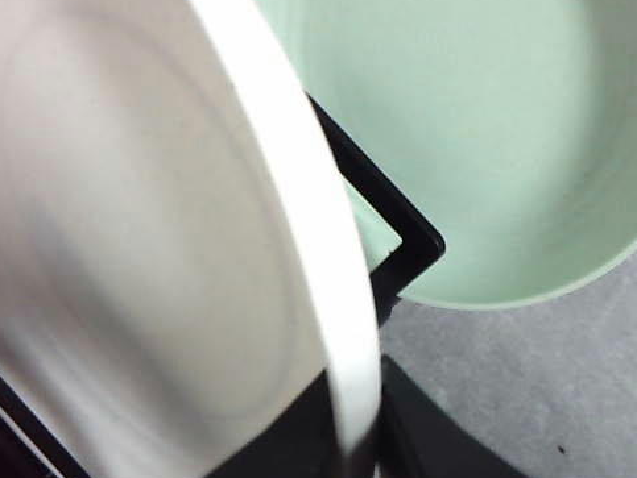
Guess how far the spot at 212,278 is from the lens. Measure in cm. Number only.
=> 14.7
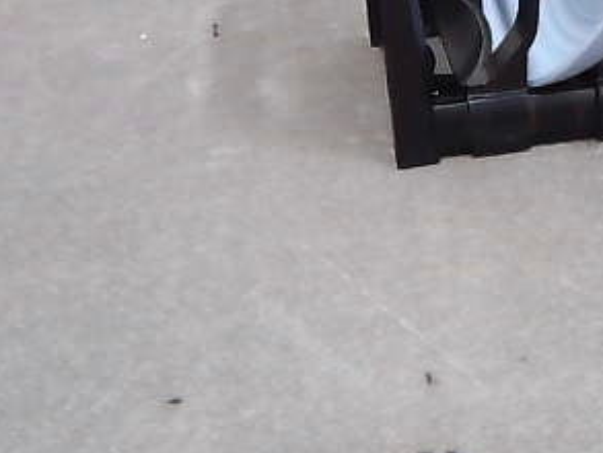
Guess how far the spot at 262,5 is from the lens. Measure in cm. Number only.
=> 49.3
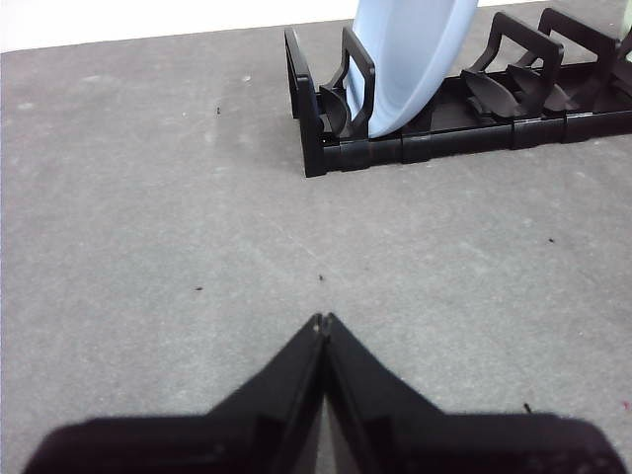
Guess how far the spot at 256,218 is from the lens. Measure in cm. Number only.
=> 31.6
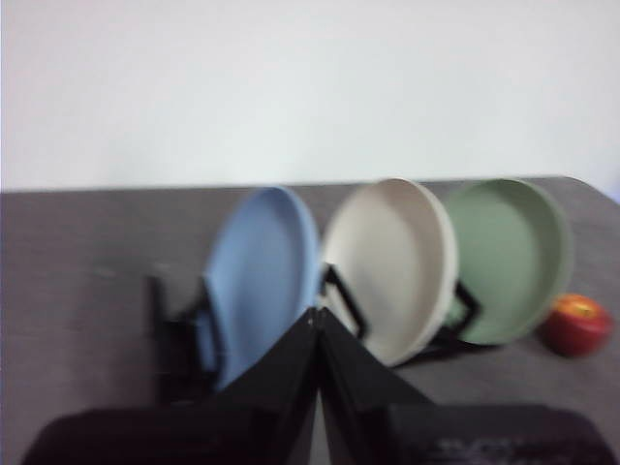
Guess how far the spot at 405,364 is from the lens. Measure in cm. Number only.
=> 50.5
